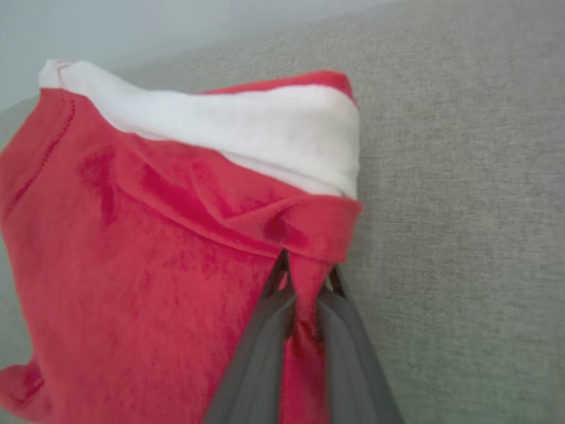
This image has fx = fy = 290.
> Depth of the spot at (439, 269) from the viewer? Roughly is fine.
Estimated at 0.10 m.
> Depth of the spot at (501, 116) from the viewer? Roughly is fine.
Estimated at 0.11 m.
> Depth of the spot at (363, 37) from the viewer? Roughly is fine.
Estimated at 0.18 m.
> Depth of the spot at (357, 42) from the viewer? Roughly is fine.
Estimated at 0.18 m.
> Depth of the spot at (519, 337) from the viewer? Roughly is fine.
Estimated at 0.08 m.
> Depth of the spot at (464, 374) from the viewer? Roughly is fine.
Estimated at 0.08 m.
